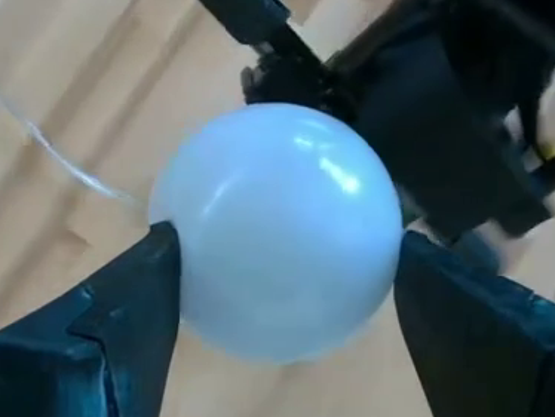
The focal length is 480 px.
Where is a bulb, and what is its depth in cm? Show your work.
Location: (273, 193)
Edges: (240, 109), (322, 354)
Size in the image = sqrt((322 - 240)**2 + (354 - 109)**2) = 258 px
Physical size ~ 5.5 cm
Distance from the camera = focal length * physical size / size in the image = 480 * 5.5 / 258 = 10.2 cm
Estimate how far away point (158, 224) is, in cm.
10.6
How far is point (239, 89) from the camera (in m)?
0.405
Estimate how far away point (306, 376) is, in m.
0.383
